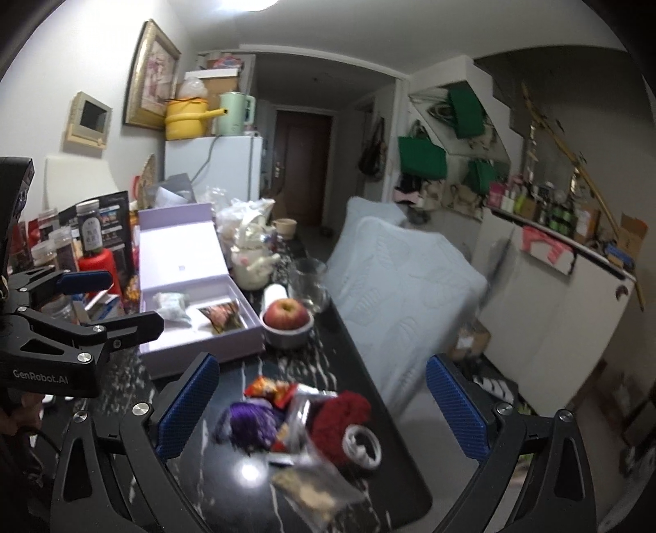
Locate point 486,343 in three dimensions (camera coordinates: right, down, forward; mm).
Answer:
(1109, 431, 1414)

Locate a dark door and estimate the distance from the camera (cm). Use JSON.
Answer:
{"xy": [302, 163], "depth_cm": 373.1}

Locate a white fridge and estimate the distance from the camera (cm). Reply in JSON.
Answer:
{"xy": [230, 168], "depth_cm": 109.5}

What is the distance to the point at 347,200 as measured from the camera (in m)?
3.430

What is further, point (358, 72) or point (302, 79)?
point (302, 79)

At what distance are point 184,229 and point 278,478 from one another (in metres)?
0.638

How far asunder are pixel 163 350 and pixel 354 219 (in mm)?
971

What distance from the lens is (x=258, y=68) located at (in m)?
1.688

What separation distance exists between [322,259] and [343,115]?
230.5cm

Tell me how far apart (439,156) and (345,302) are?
1757 millimetres

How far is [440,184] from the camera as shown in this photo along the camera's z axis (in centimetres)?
202.2

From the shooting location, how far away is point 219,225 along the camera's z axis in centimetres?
67.1

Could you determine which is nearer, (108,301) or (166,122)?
(108,301)

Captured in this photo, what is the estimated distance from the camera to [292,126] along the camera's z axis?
342.8 centimetres

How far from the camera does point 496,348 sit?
1323 mm

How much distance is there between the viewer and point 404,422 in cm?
106.0

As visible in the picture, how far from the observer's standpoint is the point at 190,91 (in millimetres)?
808

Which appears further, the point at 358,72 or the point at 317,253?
the point at 317,253

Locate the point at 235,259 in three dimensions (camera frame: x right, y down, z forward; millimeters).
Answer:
(-213, -50, 593)
